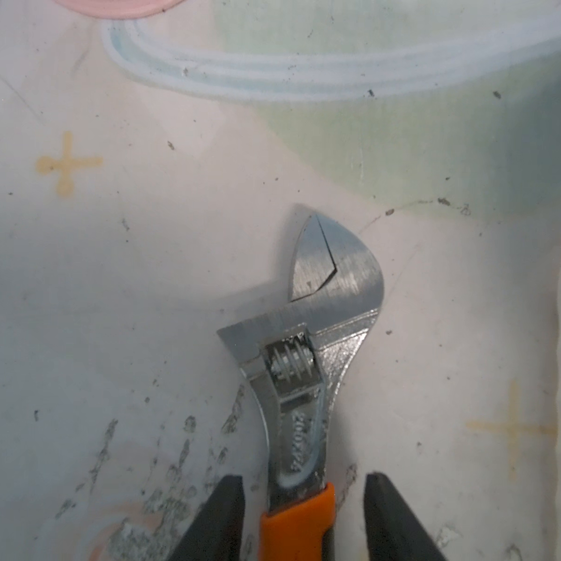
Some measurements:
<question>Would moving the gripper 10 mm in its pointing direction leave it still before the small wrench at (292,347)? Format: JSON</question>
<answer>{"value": true}</answer>
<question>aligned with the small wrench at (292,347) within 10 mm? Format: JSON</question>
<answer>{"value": false}</answer>
